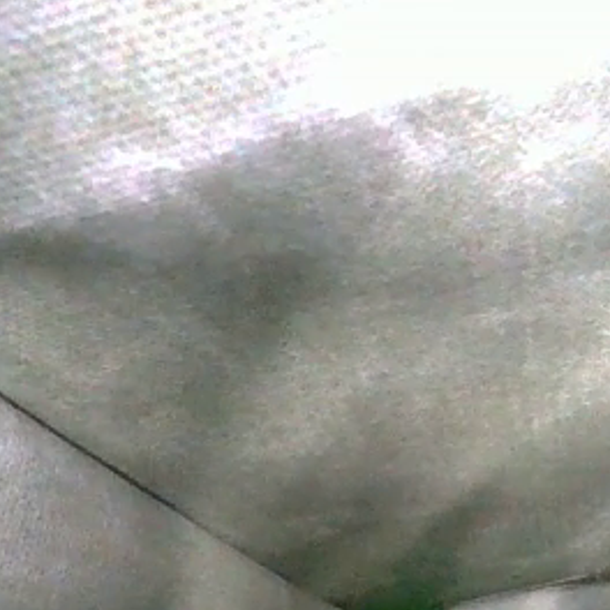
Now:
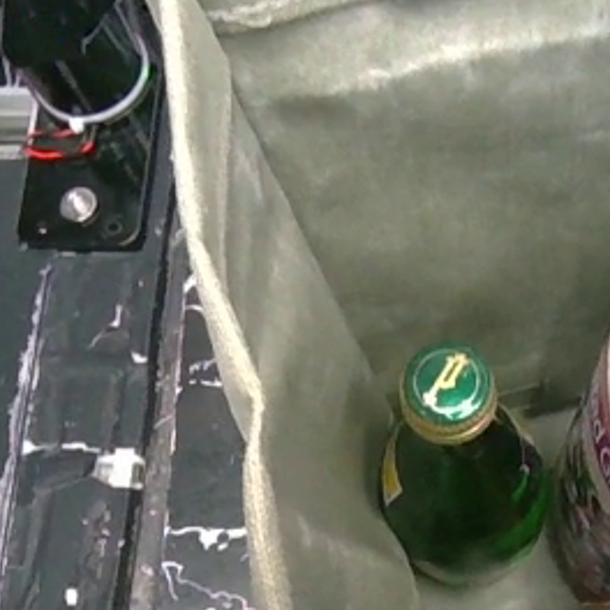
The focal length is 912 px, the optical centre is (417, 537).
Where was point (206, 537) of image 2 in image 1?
out of view
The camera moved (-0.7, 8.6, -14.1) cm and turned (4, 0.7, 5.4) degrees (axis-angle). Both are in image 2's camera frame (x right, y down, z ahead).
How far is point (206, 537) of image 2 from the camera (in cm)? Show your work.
Match in image 1: out of view, so can't triangulate
Estimated depth: about 45.3 cm
